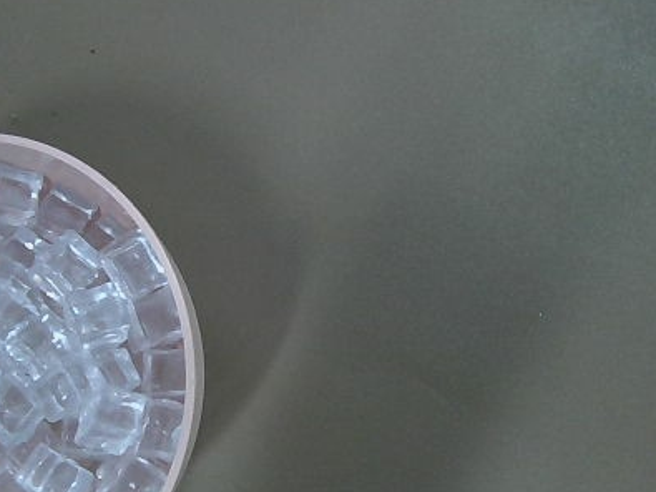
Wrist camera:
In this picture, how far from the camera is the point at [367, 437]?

Approximately 356 millimetres

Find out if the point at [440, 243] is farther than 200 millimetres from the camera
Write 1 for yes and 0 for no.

1

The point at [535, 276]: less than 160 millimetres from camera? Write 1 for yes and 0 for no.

0

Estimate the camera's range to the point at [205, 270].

Approximately 380 millimetres

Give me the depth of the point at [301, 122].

Approximately 382 millimetres

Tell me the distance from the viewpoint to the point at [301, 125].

Approximately 382 millimetres

